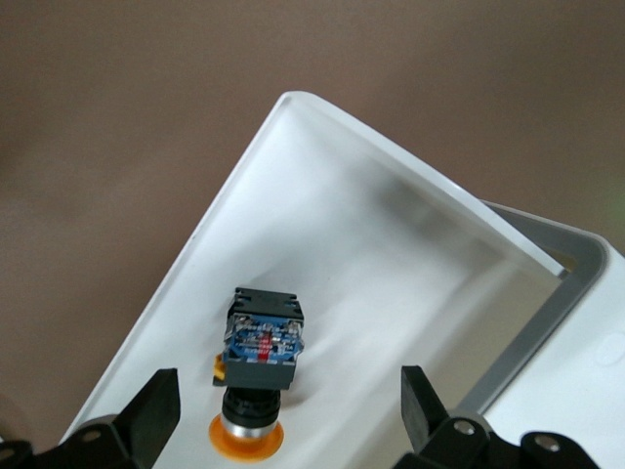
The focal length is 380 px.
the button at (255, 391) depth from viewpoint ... 183 millimetres
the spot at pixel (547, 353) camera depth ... 145 millimetres
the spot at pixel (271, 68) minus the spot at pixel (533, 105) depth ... -54 millimetres
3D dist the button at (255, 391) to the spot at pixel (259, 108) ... 274 millimetres
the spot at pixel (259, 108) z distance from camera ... 369 millimetres
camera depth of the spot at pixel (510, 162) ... 430 millimetres
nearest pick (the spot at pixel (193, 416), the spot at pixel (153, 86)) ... The spot at pixel (193, 416)
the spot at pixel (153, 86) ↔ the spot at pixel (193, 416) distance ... 288 millimetres
